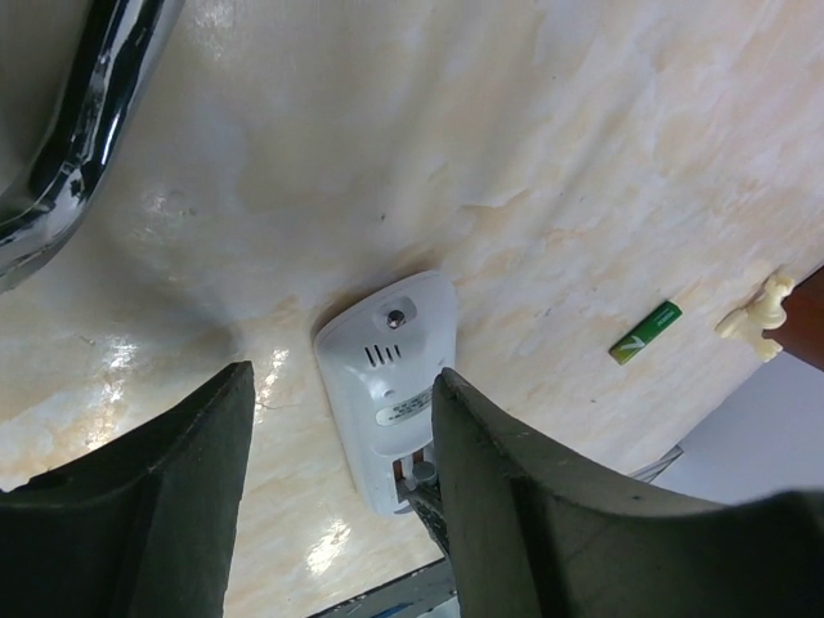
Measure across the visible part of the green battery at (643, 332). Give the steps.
Actual span ~ 4.3 cm
Edge pixels: (615, 357), (676, 305)
Span in pixels = sqrt((676 - 615)**2 + (357 - 305)**2) = 80 px
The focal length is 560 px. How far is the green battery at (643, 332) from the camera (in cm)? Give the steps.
Distance from the camera = focal length * actual span / span in pixels = 560 * 4.3 / 80 = 30.1 cm
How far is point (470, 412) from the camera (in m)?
0.108
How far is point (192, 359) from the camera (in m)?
0.144
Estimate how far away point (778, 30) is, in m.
0.182
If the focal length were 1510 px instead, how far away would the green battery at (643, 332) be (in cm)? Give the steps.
Distance from the camera = focal length * actual span / span in pixels = 1510 * 4.3 / 80 = 81.2 cm
